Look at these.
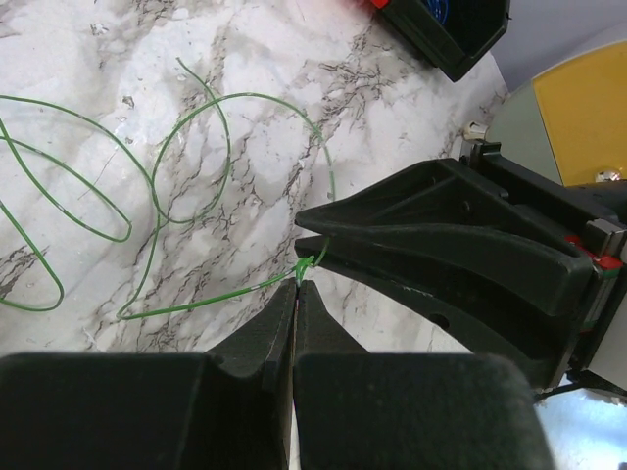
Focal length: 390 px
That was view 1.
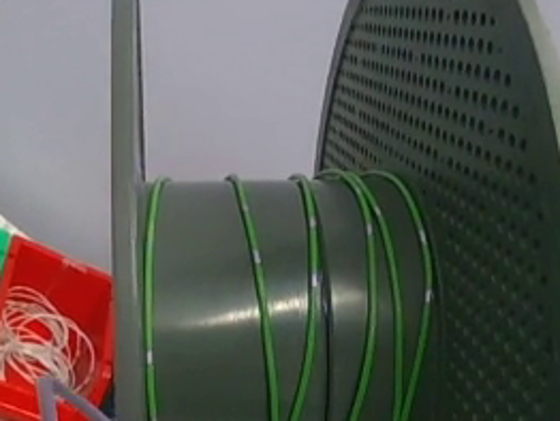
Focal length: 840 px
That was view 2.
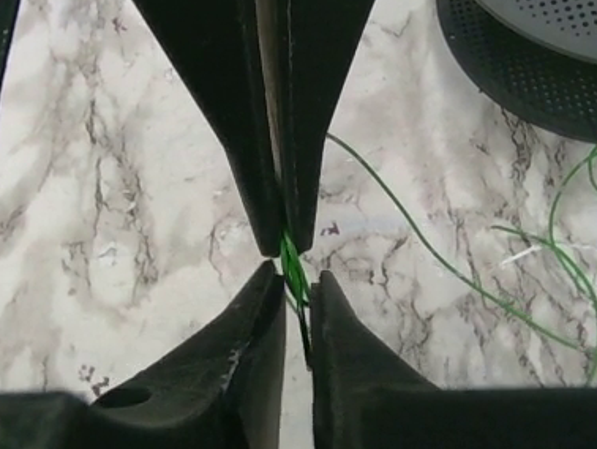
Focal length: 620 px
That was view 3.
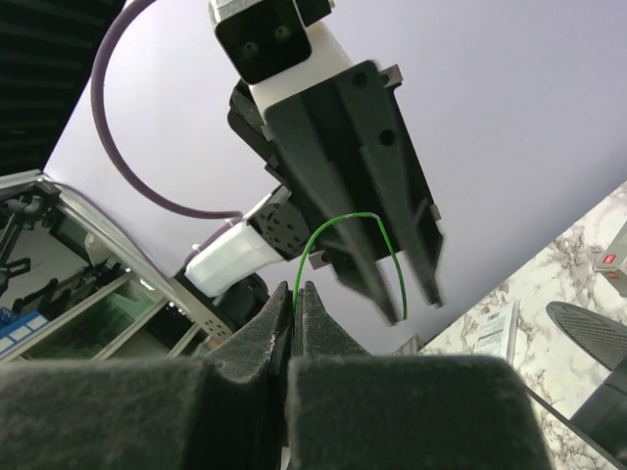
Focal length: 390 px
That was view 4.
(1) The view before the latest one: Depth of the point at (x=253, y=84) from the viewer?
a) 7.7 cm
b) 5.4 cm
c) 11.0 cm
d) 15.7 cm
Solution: c) 11.0 cm
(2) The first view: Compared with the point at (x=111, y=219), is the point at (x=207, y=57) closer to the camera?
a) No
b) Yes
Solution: a) No
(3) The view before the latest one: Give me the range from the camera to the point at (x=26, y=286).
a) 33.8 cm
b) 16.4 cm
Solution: a) 33.8 cm
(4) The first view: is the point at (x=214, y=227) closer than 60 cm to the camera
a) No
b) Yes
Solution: b) Yes
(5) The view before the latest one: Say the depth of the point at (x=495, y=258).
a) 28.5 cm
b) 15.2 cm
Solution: a) 28.5 cm
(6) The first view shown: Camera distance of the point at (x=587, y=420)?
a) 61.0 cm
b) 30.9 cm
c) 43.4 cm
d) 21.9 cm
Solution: a) 61.0 cm
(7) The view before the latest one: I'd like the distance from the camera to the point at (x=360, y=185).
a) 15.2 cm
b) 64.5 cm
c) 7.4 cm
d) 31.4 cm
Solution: d) 31.4 cm
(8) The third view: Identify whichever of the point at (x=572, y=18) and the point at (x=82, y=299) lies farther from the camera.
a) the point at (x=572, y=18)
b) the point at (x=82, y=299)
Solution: b) the point at (x=82, y=299)
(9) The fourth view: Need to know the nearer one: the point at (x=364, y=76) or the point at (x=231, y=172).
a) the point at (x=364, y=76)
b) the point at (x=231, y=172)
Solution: a) the point at (x=364, y=76)
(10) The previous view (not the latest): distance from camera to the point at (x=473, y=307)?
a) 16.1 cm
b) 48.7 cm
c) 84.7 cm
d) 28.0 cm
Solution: d) 28.0 cm
